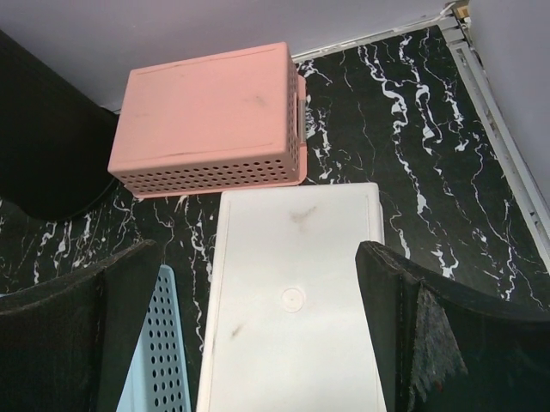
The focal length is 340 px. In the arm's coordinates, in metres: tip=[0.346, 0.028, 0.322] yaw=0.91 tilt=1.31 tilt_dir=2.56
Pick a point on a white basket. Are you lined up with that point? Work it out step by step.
White basket: pixel (256, 249)
Spot straight below the gripper: (321, 310)
Error right in the picture ≈ -0.070 m
Error up in the picture ≈ 0.071 m
Picture right, in the arm's axes = (cos(yaw), sin(yaw)) = (cos(0.91), sin(0.91)) = (0.614, 0.790)
Picture up, in the arm's axes = (-sin(yaw), cos(yaw)) = (-0.790, 0.614)
Move = error right × picture right + error up × picture up = -0.070 × (0.614, 0.790) + 0.071 × (-0.790, 0.614) = (-0.099, -0.012) m
Target = tip + move = (0.346, 0.028) + (-0.099, -0.012) = (0.247, 0.016) m
Length of the move = √((-0.099)² + (-0.012)²) = 0.100 m
Lined up (within 0.02 m)? 0.100 ≥ 0.02, so no
